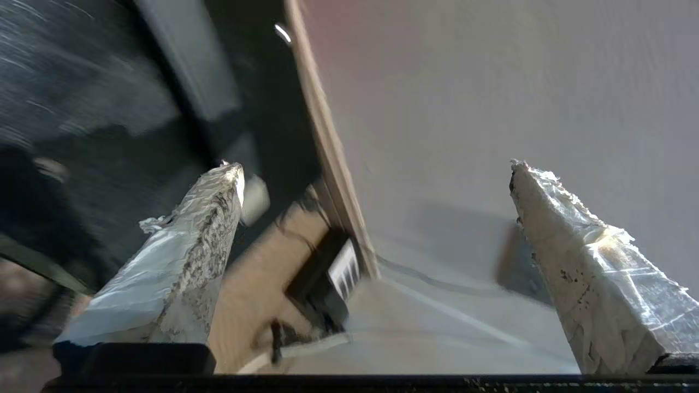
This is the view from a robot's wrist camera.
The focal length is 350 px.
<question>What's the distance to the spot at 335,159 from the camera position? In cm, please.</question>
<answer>51 centimetres.</answer>
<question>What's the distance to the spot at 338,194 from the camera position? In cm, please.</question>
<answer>59 centimetres.</answer>
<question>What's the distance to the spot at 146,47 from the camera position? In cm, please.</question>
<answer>17 centimetres.</answer>
